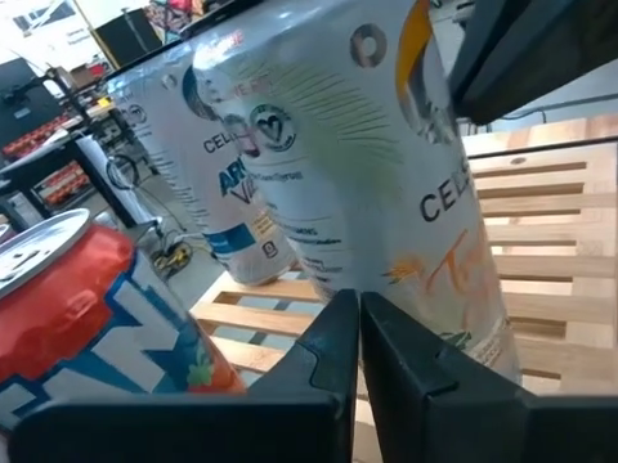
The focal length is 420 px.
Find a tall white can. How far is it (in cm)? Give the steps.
Location: (192, 149)
Endpoints: (146, 59), (255, 283)
Size in the image = √((255 − 146)² + (283 − 59)²) = 249 px
True size ≈ 14.9 cm
Distance = focal length × true size ÷ size in the image = 420 × 14.9 ÷ 249 = 25.1 cm
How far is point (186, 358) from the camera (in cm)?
13.8
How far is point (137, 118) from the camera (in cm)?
22.8
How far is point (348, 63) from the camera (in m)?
0.080
